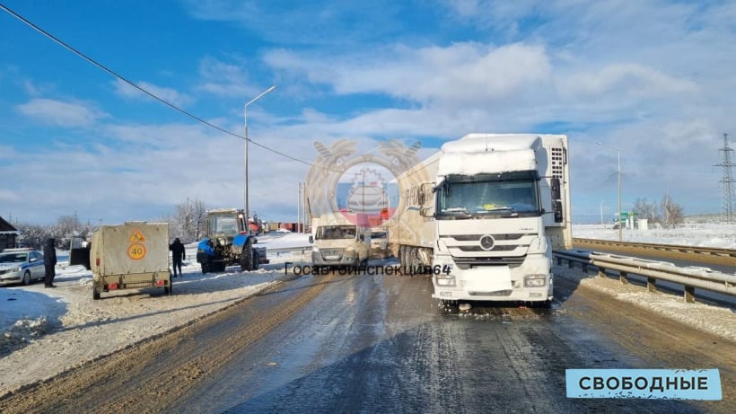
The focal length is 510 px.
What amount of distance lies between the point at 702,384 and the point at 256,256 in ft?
67.1

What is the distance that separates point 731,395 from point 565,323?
12.8 feet

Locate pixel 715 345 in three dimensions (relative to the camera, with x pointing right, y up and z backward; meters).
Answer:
(4.98, -1.98, -7.35)

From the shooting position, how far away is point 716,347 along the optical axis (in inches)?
285

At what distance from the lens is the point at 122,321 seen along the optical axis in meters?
11.1

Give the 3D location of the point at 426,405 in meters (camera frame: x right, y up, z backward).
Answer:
(0.58, -1.95, -5.04)

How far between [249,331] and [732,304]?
10.4 meters

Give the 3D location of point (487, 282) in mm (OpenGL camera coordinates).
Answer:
(2284, -1437, -9789)

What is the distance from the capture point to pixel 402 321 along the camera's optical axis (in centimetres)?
961

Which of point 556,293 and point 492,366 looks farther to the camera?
point 556,293

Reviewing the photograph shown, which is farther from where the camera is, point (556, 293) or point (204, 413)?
point (556, 293)

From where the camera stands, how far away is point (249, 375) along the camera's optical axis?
20.5 ft

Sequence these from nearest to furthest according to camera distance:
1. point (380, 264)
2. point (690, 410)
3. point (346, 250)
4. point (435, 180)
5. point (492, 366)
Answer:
1. point (690, 410)
2. point (492, 366)
3. point (435, 180)
4. point (346, 250)
5. point (380, 264)

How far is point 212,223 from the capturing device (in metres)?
23.8

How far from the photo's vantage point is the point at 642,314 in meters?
9.99

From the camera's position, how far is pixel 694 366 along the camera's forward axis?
6.20 meters

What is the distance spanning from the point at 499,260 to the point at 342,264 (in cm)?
1234

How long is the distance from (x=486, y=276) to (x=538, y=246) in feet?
3.73

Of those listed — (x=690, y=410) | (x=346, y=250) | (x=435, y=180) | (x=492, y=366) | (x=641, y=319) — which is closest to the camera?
(x=690, y=410)

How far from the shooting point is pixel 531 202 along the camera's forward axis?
10117mm

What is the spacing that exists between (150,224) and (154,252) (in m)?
0.81

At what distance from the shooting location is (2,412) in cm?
525

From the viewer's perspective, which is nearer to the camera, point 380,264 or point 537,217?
point 537,217
